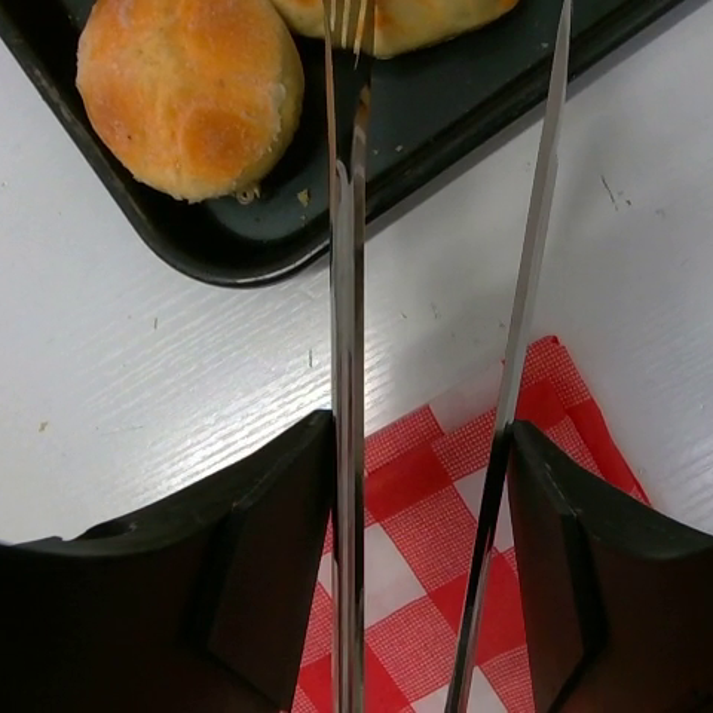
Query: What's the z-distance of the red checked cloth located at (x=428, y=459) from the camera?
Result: Around 18.9 centimeters
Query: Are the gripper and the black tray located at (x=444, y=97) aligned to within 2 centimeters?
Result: No
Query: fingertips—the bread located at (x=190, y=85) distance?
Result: Around 11.3 centimeters
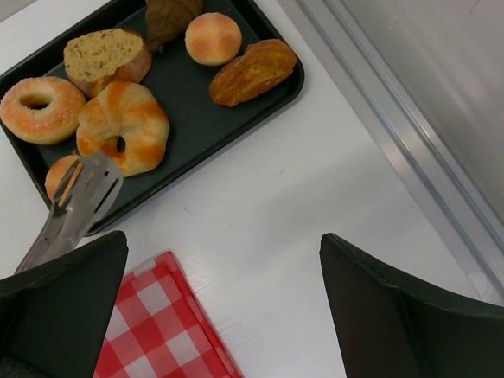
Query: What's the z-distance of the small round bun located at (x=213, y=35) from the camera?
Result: Around 38.9 centimeters
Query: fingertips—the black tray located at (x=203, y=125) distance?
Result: Around 28.9 centimeters
